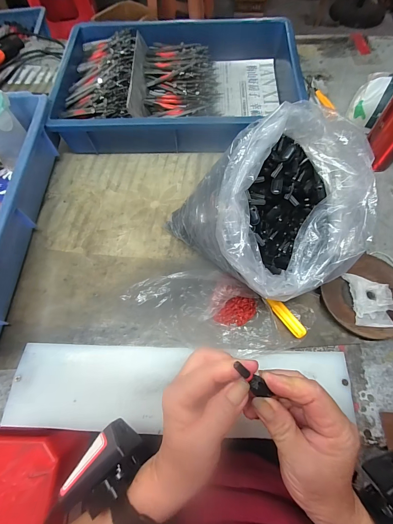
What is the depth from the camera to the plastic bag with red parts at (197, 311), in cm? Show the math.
Edges: (121, 299), (279, 320)
Actual size parallel to the image plane ≈ 20.2 cm
Size in pixels = √((279 - 121)² + (320 - 299)²) = 159 px
Focal length ≈ 260 px
Depth = focal length × actual size / size in pixels = 260 × 20.2 / 159 = 33.0 cm
